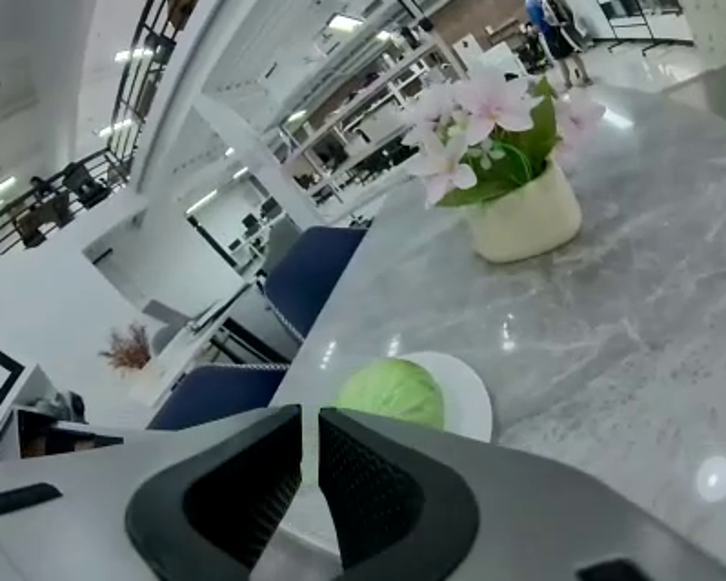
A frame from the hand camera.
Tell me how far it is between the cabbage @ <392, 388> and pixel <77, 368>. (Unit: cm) roughly 289.8 cm
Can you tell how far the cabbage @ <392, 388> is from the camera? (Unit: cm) roughly 20.2 cm
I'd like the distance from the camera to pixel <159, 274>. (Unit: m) roughly 4.324 m
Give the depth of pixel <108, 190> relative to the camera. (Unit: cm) roughly 325.4 cm
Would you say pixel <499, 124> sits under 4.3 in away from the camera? no
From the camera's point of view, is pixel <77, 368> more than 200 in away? no
